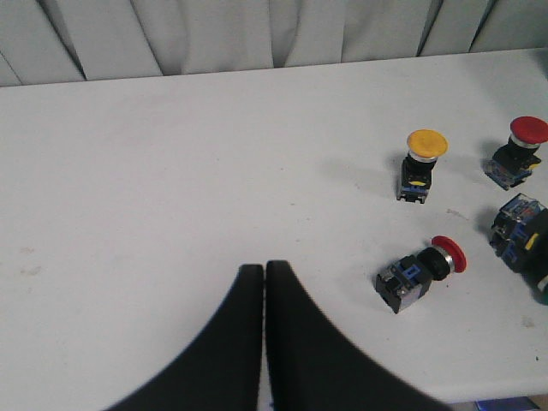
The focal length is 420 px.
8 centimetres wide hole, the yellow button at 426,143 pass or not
Yes.
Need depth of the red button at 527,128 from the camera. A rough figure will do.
42 centimetres.
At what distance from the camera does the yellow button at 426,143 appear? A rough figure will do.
41 centimetres.
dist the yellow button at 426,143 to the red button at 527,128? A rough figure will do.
11 centimetres.
